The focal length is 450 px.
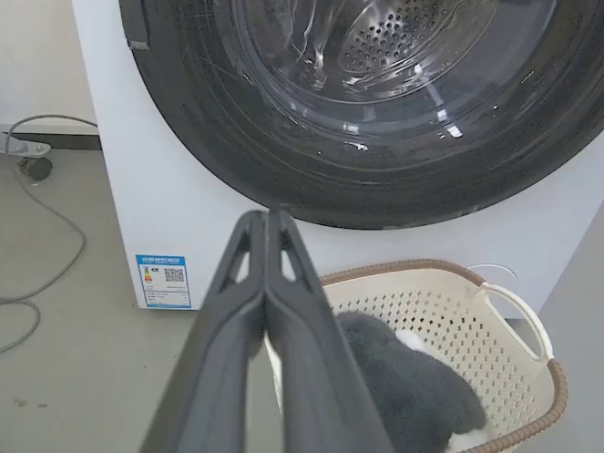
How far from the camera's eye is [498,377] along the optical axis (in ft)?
1.874

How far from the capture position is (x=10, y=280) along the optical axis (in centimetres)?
75.3

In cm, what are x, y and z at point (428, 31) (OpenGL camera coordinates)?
(13.4, 20.7, -46.9)

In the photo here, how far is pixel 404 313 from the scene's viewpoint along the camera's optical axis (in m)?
0.637

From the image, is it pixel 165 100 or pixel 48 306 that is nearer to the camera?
pixel 165 100

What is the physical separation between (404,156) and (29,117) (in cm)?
97.4

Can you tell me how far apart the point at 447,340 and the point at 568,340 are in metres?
0.229

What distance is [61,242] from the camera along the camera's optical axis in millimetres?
834

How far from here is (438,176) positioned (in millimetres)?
497

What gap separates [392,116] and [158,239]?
13.33 inches

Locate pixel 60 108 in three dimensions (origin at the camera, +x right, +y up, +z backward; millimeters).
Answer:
(-588, 287, -1033)

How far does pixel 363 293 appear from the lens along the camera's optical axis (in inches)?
24.06

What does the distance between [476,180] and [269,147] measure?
0.228 metres

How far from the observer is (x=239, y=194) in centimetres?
54.5

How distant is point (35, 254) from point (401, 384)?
68.8cm

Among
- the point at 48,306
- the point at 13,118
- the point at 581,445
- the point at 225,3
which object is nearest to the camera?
the point at 225,3

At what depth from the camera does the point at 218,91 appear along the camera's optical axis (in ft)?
1.440

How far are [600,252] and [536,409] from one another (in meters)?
0.537

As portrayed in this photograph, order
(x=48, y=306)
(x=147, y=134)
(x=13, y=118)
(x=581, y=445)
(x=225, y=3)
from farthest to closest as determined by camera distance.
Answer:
(x=13, y=118) → (x=48, y=306) → (x=581, y=445) → (x=147, y=134) → (x=225, y=3)

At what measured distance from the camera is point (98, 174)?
101.8cm

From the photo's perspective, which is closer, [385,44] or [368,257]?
[385,44]

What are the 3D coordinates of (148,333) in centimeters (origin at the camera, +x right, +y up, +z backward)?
(-23.8, -16.5, -68.5)

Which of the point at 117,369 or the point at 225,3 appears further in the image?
the point at 117,369
